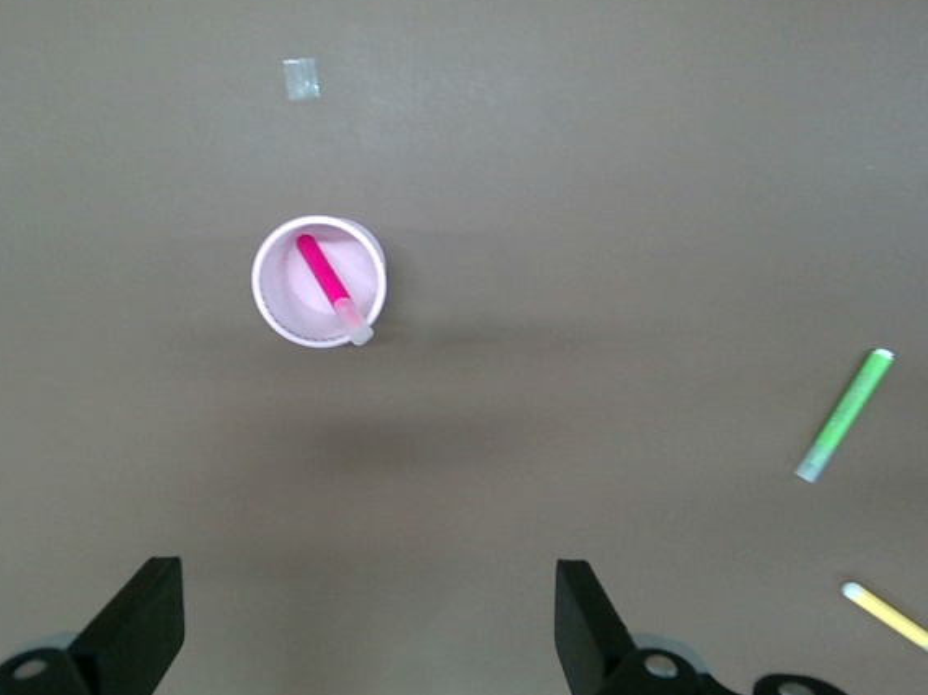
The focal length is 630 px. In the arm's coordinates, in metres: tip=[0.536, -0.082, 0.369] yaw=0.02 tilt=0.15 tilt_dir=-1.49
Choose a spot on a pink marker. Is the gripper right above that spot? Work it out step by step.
Pink marker: at (361, 332)
Going straight down, the gripper lands at: (394, 305)
Offset right in the image ≈ -0.020 m
Offset up in the image ≈ 0.002 m
Image right, in the arm's axes = (cos(yaw), sin(yaw)) = (cos(0.02), sin(0.02)) = (1.000, 0.020)
Image up, in the arm's axes = (-sin(yaw), cos(yaw)) = (-0.020, 1.000)
Move = offset right × image right + offset up × image up = -0.020 × (1.000, 0.020) + 0.002 × (-0.020, 1.000) = (-0.020, 0.002) m
Goal = tip + move = (0.536, -0.082) + (-0.020, 0.002) = (0.516, -0.080) m
Distance to move = √((-0.020)² + 0.002²) = 0.02010 m
Lined up (within 0.02 m)? 0.02010 ≥ 0.02, so no
